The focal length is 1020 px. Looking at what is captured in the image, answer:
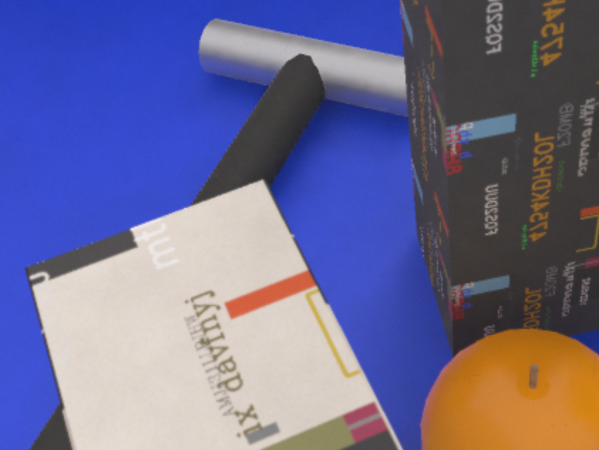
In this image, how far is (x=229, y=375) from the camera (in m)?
0.22

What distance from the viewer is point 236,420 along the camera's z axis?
0.21 metres

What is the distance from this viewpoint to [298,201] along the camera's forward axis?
1.487 feet

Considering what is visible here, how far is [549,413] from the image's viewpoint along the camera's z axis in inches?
11.76

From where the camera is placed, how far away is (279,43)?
484 mm

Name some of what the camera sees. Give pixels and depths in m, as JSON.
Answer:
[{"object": "box", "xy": [234, 445], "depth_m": 0.211}]

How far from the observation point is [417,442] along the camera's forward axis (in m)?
0.37

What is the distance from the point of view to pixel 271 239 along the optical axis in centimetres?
24.5

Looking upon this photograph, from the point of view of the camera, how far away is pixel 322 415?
212 millimetres
